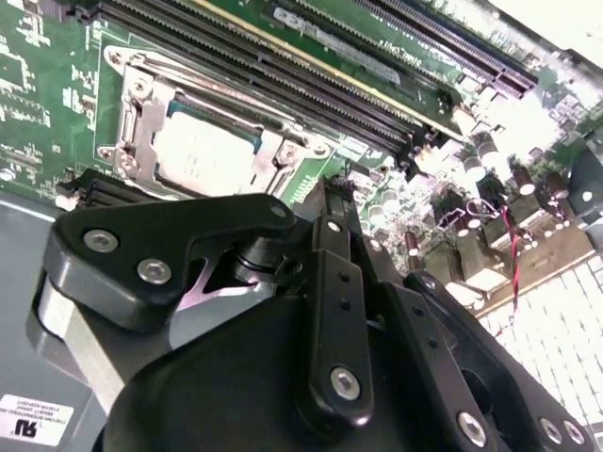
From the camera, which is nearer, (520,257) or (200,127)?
(200,127)

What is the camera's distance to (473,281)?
0.191 m

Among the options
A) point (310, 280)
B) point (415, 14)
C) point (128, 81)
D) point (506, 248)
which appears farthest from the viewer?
point (506, 248)

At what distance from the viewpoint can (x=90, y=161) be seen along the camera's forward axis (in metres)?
0.196

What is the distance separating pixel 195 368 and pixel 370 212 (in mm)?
149

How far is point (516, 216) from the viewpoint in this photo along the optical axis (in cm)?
18.1

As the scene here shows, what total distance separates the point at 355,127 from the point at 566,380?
0.135 m

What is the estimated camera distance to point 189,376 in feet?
0.193

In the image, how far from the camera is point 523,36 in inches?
5.13

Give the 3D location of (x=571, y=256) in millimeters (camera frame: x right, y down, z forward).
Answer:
(120, 14, 163)

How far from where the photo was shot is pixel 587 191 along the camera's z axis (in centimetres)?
16.2

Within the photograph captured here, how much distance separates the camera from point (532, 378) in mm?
93

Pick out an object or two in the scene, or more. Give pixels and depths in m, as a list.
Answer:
- silvery cpu cover [142, 122]: 0.166 m

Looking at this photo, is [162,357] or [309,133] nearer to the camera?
[162,357]

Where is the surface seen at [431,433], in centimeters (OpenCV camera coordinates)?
(2.3, 3.7, 6.5)

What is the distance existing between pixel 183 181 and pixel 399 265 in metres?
0.136

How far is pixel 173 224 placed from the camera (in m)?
0.087

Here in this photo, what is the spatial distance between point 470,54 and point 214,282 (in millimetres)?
114
